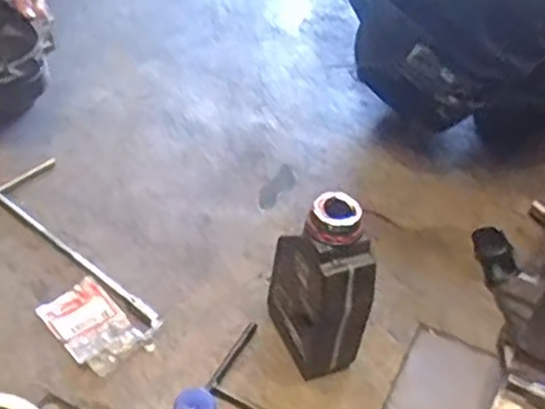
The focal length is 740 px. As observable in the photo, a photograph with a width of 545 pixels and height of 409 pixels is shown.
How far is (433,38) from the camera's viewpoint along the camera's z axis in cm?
117.6

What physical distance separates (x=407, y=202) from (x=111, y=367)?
0.533 m

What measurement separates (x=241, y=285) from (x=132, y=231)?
178mm

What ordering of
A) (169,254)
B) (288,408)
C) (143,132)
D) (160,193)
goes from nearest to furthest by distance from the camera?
(288,408) < (169,254) < (160,193) < (143,132)

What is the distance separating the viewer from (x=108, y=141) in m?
1.174

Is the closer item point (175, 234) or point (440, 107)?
point (175, 234)

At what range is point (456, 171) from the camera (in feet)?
4.112

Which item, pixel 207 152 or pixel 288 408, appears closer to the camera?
pixel 288 408

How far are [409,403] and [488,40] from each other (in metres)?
0.571

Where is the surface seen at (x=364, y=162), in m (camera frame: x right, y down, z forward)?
(0.151, -0.069, 1.222)

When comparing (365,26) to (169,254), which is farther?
(365,26)

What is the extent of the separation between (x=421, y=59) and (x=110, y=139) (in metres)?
0.505

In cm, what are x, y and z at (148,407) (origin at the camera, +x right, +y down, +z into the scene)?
(-13.5, 22.0, 80.1)

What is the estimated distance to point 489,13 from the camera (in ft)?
3.638

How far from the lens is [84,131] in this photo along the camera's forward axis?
1183 mm

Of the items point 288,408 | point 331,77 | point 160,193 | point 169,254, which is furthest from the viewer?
point 331,77

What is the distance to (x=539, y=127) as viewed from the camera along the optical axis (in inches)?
48.61

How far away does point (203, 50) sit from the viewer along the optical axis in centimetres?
146.0

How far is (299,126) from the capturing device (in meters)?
1.271

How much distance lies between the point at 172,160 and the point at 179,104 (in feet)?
0.538

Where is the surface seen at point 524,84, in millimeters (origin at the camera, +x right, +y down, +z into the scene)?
(391, -186, 1162)

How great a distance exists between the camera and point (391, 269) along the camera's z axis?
100.2cm

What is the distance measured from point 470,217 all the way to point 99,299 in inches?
22.36
